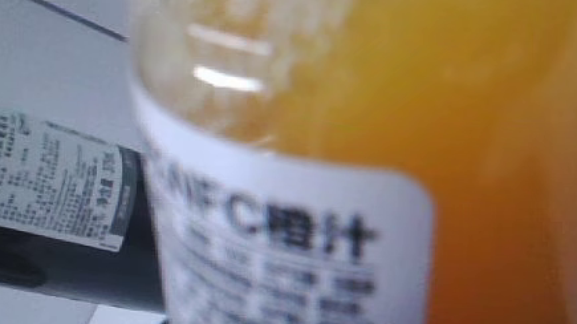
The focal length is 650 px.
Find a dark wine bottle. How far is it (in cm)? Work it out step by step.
Location: (39, 209)
Edges: (29, 289), (58, 126)
Size in pixels = √((58 - 29)² + (289 - 126)²) = 166 px
True size ≈ 5.5 cm
Depth = focal length × true size / size in pixels = 650 × 5.5 / 166 = 21.5 cm
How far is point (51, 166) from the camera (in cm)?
21.1
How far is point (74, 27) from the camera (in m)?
0.365
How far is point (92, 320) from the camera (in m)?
0.433
